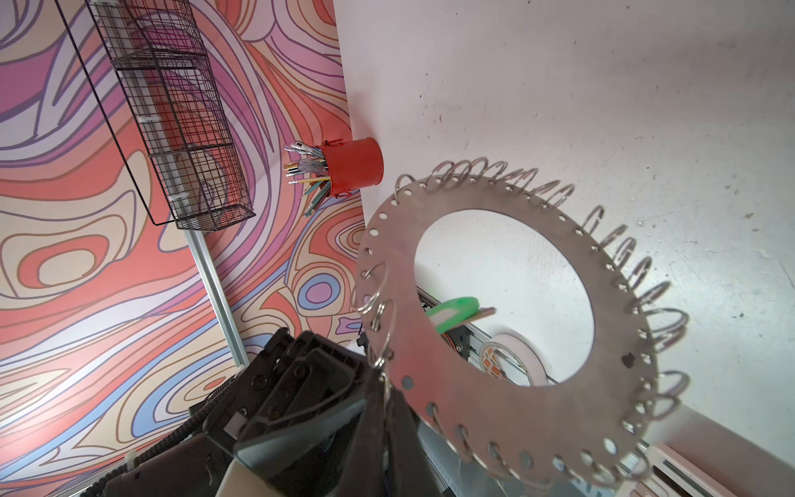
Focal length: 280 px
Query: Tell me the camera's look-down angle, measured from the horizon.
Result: Approximately 28 degrees.
